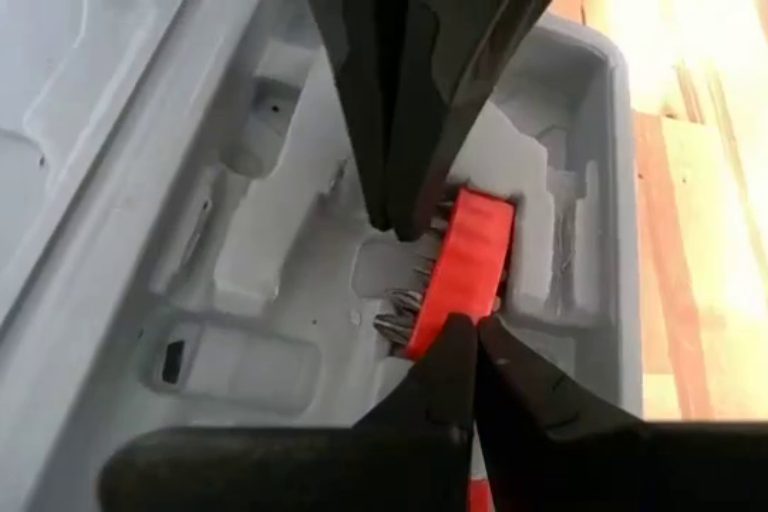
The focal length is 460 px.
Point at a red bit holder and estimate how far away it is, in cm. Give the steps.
Pixel: (461, 292)
Endpoints: (433, 271), (495, 292)
Span in pixels = sqrt((495 - 433)**2 + (292 - 271)**2) = 65 px
Actual span ~ 1.5 cm
Depth = focal length * actual span / span in pixels = 460 * 1.5 / 65 = 10.6 cm
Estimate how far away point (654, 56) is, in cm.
16.2
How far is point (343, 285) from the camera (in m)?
0.110
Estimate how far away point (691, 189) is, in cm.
14.7
